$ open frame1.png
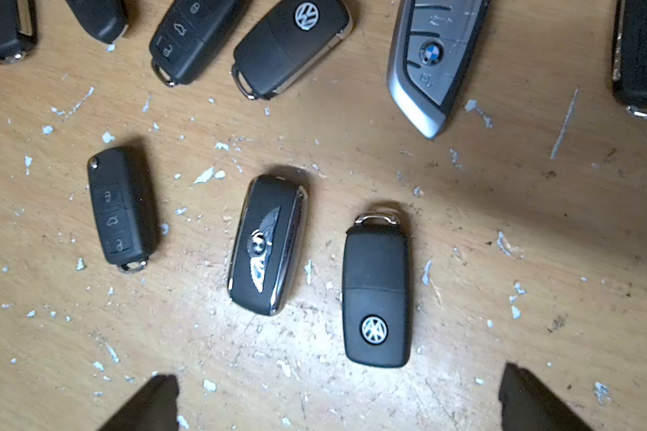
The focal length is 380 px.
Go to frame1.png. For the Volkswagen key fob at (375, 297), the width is 32 mm.
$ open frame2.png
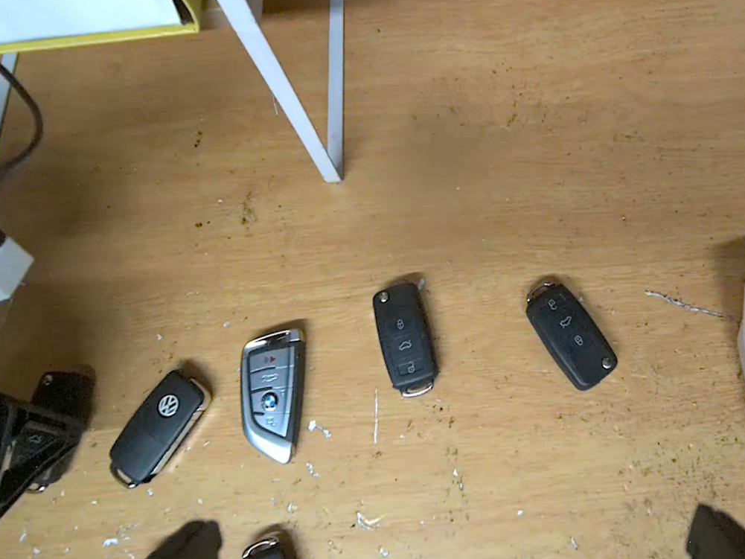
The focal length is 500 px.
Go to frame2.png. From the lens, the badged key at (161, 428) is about 316 mm away.
